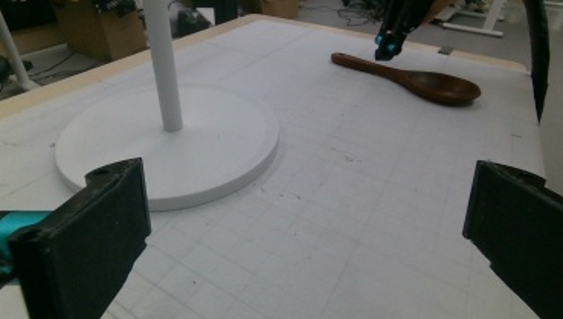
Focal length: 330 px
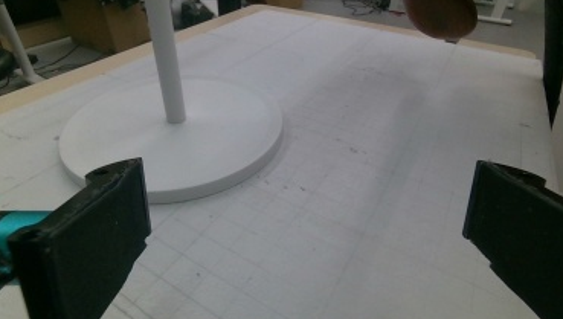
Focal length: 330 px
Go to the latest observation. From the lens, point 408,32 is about 0.65 m away.
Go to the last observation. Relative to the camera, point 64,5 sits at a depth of 2.16 m.
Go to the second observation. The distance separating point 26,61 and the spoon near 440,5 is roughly 2.07 m.
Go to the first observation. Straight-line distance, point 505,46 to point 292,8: 1.88 m.
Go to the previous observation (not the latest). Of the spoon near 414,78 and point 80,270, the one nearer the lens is point 80,270.
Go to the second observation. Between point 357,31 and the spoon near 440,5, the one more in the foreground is the spoon near 440,5.
